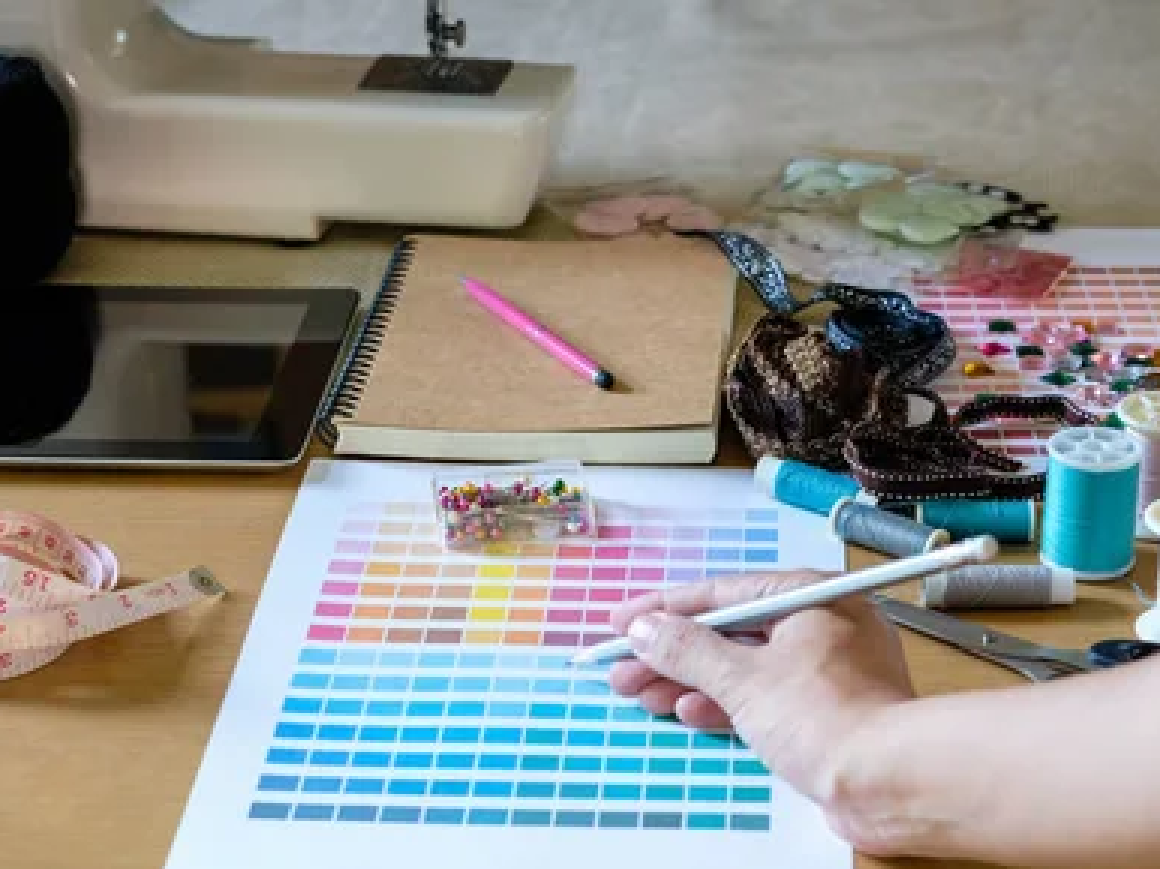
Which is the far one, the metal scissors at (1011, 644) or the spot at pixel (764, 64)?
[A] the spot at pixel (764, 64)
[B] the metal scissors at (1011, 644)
[A] the spot at pixel (764, 64)
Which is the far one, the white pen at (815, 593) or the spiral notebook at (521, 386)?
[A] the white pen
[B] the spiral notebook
[B] the spiral notebook
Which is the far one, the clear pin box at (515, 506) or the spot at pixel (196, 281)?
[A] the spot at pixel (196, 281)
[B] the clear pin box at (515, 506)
[A] the spot at pixel (196, 281)
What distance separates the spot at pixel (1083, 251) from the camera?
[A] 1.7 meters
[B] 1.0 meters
[A] 1.7 meters
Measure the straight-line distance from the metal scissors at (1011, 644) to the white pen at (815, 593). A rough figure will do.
0.1 meters
